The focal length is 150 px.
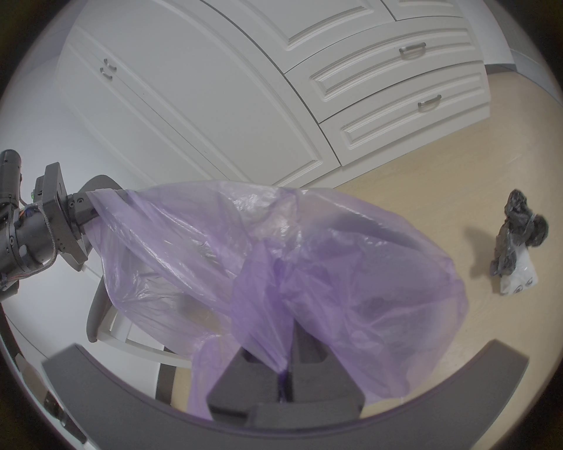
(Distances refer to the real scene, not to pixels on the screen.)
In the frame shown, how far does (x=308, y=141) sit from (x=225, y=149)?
297 mm

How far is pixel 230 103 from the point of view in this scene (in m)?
0.381

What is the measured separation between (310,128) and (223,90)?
0.299 m

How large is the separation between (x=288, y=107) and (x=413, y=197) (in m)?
0.460

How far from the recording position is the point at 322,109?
38.1 cm

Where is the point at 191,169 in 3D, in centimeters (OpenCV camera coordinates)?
(-38.2, -24.0, 56.6)

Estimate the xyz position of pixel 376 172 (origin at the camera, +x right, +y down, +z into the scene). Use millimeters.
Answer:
(362, -206, 505)

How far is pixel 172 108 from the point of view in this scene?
37.3cm

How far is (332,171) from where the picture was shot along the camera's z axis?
0.549 meters

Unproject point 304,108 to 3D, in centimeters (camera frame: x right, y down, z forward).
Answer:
(7.1, -35.5, 38.7)

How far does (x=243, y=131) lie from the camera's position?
45.3cm

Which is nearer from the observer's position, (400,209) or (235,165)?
(400,209)

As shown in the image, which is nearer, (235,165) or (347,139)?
(347,139)

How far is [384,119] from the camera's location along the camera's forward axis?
0.368 metres

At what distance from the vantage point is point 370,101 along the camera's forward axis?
13.32 inches

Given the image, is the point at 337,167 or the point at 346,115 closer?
the point at 346,115

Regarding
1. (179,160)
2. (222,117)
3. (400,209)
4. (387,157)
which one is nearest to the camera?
(400,209)

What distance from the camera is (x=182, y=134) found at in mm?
452

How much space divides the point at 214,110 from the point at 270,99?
187mm

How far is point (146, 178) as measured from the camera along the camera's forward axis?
596 millimetres

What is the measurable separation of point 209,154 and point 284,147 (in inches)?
11.29

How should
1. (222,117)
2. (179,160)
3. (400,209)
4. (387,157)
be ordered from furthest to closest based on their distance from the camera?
(179,160)
(387,157)
(222,117)
(400,209)

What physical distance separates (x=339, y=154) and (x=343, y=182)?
0.419 feet
